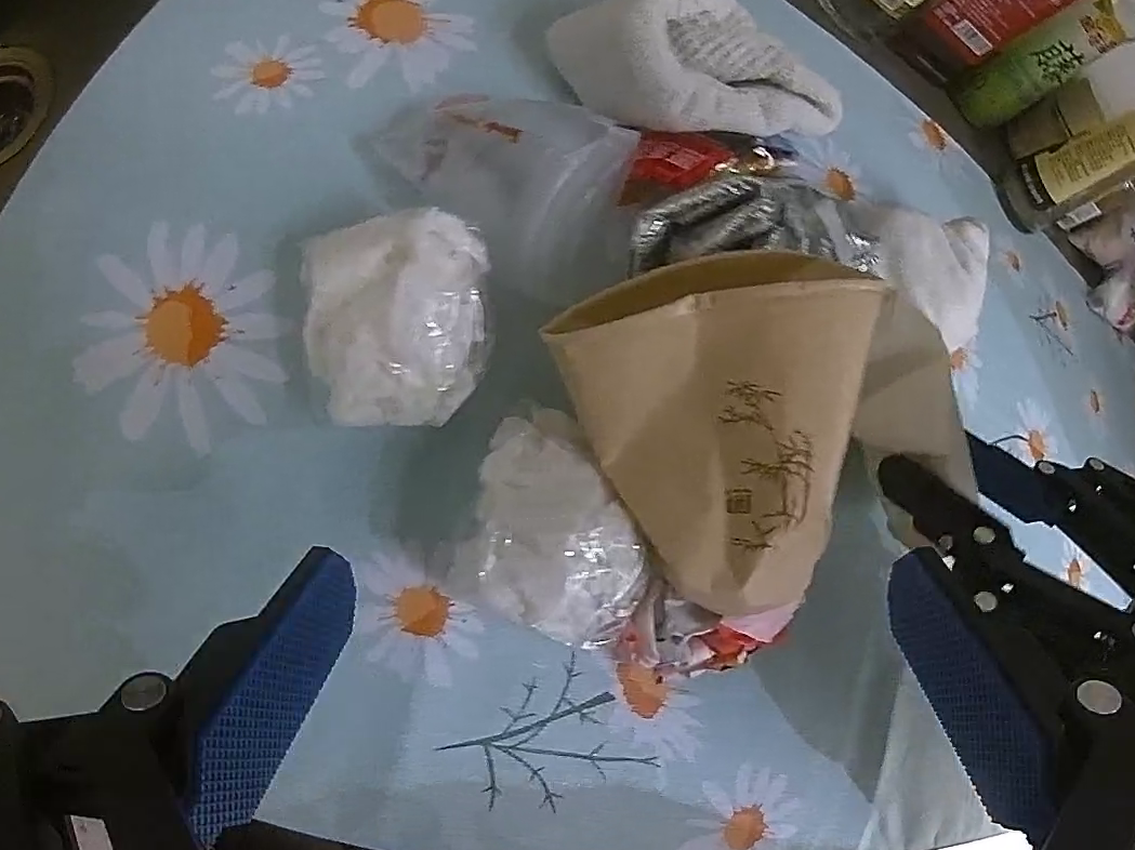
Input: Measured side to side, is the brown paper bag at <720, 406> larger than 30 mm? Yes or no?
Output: Yes.
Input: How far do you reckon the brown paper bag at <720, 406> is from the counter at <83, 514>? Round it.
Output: The estimated distance from the counter at <83, 514> to the brown paper bag at <720, 406> is 17 cm.
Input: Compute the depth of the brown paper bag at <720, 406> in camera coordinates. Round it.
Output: The brown paper bag at <720, 406> lies at roughly 15 cm from the camera.
